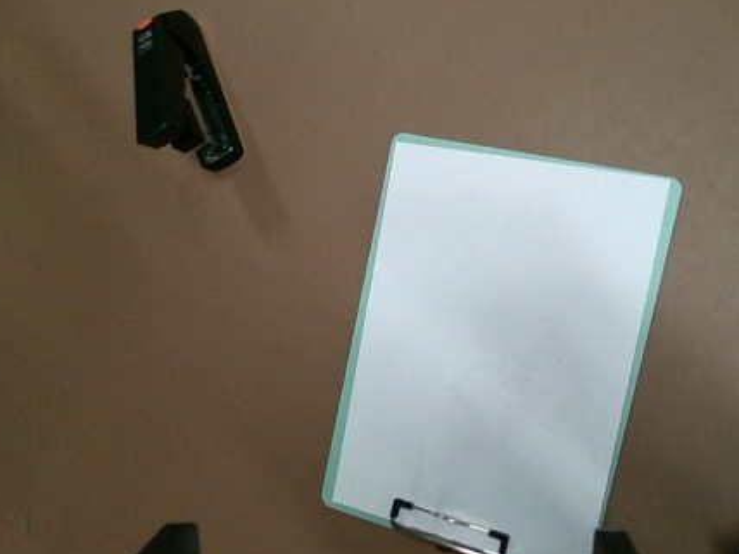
estimated depth of the clipboard at 503,351: 19 inches
estimated depth of the surface at 577,539: 18 inches
estimated depth of the surface at 313,140: 22 inches
estimated depth of the surface at 251,308: 23 inches
estimated depth of the surface at 247,456: 23 inches
estimated depth of the surface at 586,88: 19 inches
